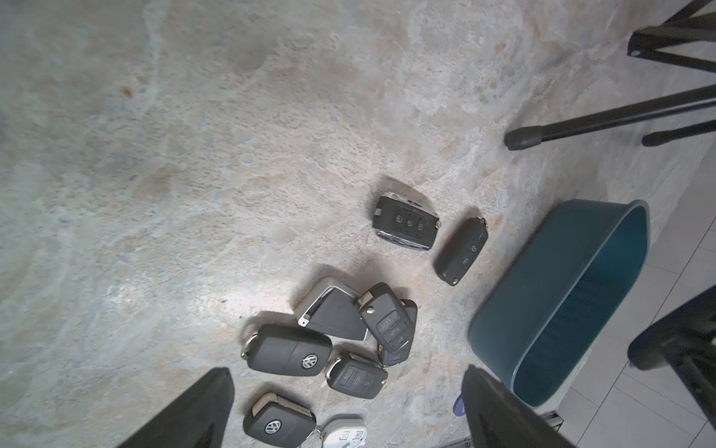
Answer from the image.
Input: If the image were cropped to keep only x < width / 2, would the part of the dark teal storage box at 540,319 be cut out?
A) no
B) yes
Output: B)
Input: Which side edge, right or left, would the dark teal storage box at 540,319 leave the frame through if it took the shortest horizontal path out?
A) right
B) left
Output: A)
